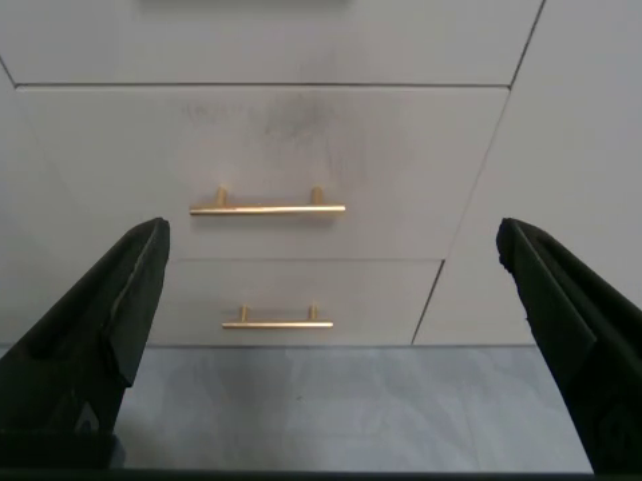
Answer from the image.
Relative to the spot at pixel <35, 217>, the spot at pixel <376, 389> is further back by 326 millimeters.
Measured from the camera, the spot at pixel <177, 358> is 823 millimeters away.
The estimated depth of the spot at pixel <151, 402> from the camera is 770 millimeters.
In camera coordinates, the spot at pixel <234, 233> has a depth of 500 millimeters.
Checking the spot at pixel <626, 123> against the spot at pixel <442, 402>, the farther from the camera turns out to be the spot at pixel <442, 402>.
